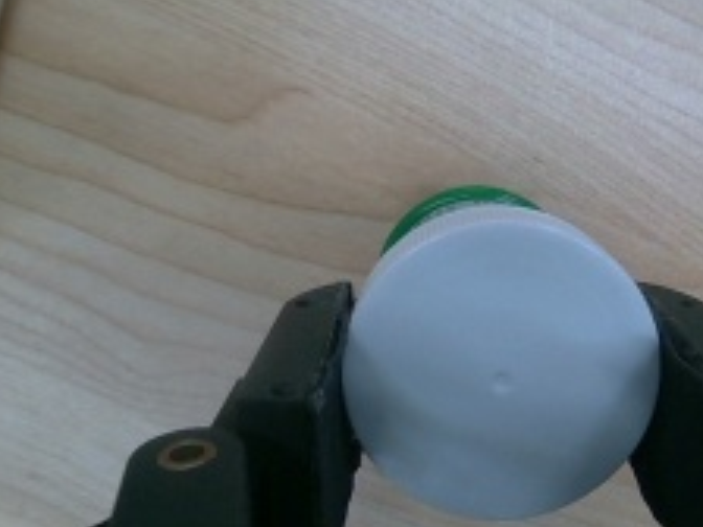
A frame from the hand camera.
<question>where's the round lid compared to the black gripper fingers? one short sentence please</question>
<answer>the round lid is between the black gripper fingers.</answer>
<question>Find the distance between the spot at [92, 243] and the camera. (in cm)</question>
<answer>Roughly 16.1 cm.</answer>
<question>What's the camera's distance to the small green bottle at [494, 374] (cm)?</question>
<answer>Roughly 8.6 cm.</answer>
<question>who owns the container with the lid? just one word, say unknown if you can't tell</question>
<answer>unknown</answer>
<question>For this image, determine the depth of the spot at [7, 440]. (in cm)</question>
<answer>Roughly 17.2 cm.</answer>
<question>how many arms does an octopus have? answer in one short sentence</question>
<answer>an octopus has eight arms.</answer>
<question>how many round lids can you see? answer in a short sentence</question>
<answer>there is one round lid.</answer>
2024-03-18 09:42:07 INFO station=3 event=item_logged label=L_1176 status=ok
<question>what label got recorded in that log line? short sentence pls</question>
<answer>the label recorded is L_1176.</answer>
<question>The spot at [535, 164] vs the spot at [196, 484]: is the first one nearer the camera?</question>
<answer>No.</answer>
